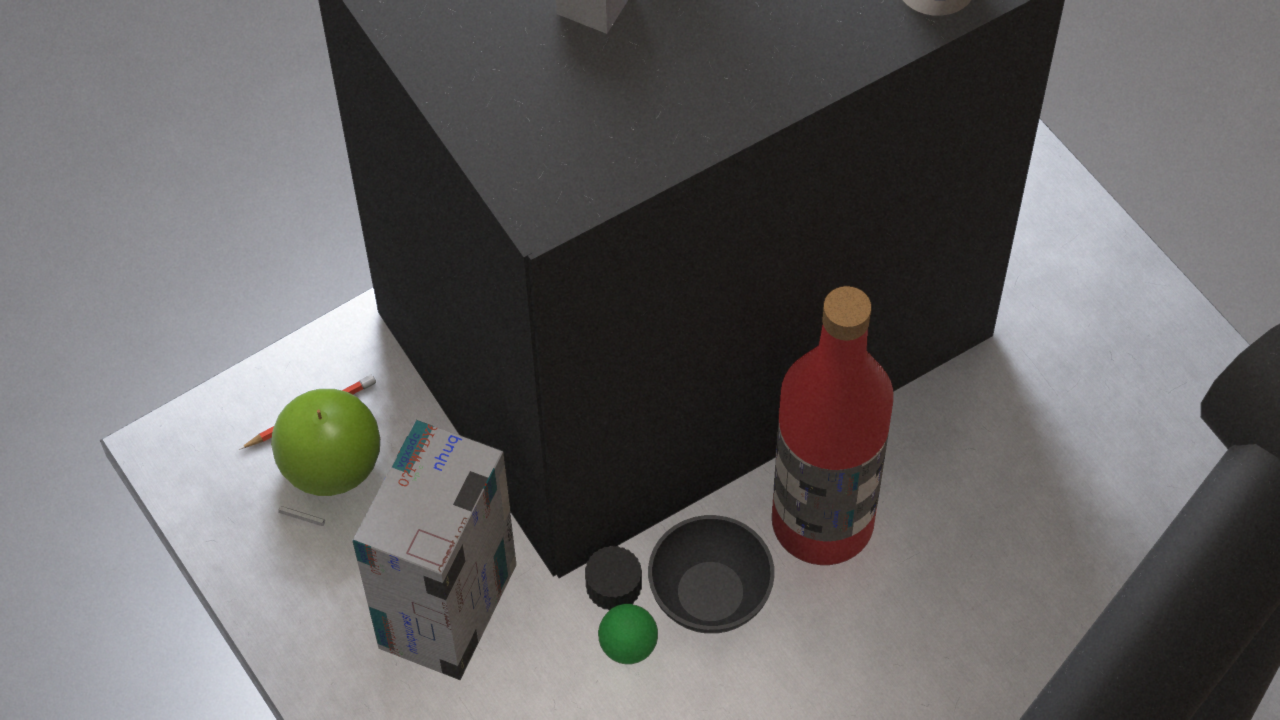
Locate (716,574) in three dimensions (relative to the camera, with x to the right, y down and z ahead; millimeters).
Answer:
(56, 156, 1861)

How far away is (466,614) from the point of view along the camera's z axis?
177.5cm

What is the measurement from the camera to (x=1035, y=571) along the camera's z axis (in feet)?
6.117

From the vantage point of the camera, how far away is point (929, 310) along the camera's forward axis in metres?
1.861

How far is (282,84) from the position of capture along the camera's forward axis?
2936mm

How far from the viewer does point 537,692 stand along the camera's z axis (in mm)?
1821

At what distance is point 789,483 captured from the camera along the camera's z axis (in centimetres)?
178.7

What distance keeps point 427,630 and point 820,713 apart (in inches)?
11.21

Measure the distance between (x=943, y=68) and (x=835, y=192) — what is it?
0.109 m

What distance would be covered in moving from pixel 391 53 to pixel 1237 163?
1.539 m

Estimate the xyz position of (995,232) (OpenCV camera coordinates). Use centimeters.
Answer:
(25.3, -9.1, 182.0)

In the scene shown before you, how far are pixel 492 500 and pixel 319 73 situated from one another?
130.7 centimetres

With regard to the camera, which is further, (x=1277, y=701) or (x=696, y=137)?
(x=1277, y=701)

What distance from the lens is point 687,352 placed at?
1696 mm

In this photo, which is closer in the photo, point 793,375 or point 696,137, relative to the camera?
point 696,137

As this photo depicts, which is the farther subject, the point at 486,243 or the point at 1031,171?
the point at 1031,171

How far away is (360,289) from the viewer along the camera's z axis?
279.6cm
